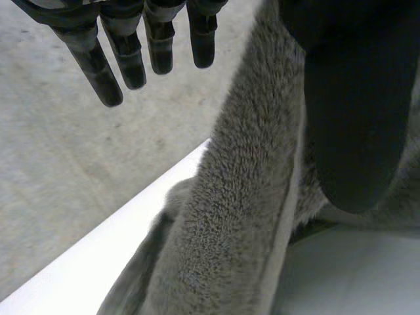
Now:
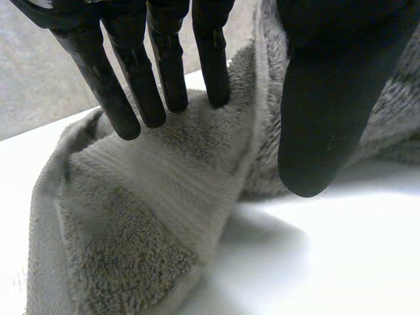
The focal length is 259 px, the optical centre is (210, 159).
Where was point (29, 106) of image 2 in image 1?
[45, 237]
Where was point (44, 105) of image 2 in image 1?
[60, 231]
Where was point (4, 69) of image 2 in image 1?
[16, 208]
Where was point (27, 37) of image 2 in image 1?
[34, 170]
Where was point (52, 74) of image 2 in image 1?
[63, 197]
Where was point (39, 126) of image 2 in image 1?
[58, 254]
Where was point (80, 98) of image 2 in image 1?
[94, 211]
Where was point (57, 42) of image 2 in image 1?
[62, 165]
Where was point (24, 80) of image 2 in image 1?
[37, 212]
